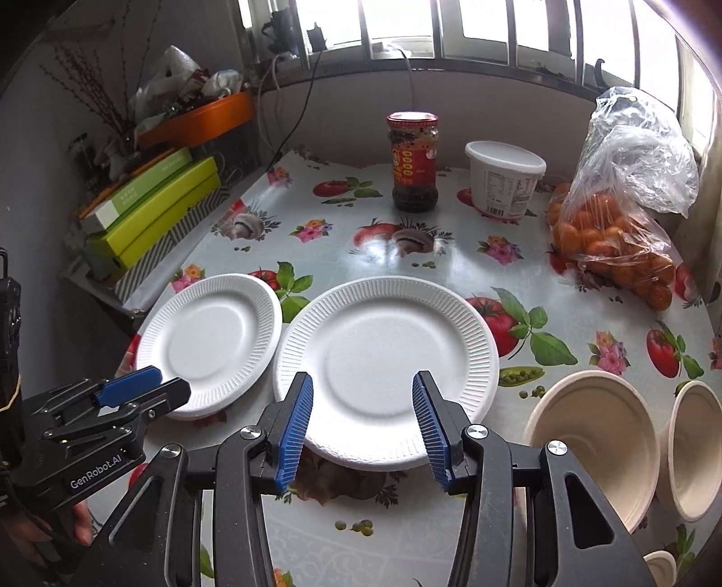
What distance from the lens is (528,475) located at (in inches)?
2.41

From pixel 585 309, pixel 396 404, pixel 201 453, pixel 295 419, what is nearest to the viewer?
pixel 201 453

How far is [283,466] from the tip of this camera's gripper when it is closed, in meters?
0.066

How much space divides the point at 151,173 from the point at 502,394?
61.2 cm

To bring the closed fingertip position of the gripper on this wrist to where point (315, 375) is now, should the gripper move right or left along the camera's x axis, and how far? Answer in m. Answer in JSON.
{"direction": "left", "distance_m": 0.037}

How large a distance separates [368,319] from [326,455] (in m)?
0.126

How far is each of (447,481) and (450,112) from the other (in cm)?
56.8

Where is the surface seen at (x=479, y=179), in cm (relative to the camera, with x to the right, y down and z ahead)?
(16.2, -17.3, 32.6)

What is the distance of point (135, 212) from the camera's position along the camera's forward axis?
328 millimetres

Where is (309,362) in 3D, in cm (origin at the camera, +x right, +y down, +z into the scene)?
(-4.2, 4.6, 22.4)

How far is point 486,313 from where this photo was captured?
243 millimetres

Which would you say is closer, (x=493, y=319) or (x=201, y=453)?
(x=201, y=453)

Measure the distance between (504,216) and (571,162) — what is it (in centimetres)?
27.2

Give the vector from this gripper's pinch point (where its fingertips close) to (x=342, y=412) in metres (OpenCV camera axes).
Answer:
(-0.014, 0.041, 0.064)

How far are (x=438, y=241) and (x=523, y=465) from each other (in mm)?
289

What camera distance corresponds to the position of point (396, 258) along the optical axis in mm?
306

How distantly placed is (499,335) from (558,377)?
0.225 feet

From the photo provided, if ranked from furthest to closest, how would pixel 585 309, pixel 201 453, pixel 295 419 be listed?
pixel 585 309 > pixel 295 419 > pixel 201 453

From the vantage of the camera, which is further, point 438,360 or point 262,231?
point 262,231

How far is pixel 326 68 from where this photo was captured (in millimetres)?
417

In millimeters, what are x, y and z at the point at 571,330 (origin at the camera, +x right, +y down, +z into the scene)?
(207, 23, 214)

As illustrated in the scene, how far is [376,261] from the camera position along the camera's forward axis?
0.307 metres

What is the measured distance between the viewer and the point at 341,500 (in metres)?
0.156

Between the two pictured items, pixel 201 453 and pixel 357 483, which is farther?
pixel 357 483

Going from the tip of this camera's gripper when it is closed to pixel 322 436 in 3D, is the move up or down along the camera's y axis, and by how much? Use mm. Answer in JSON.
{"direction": "down", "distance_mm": 52}

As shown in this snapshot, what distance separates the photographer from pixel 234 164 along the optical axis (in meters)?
0.545

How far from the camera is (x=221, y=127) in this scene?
0.429 meters
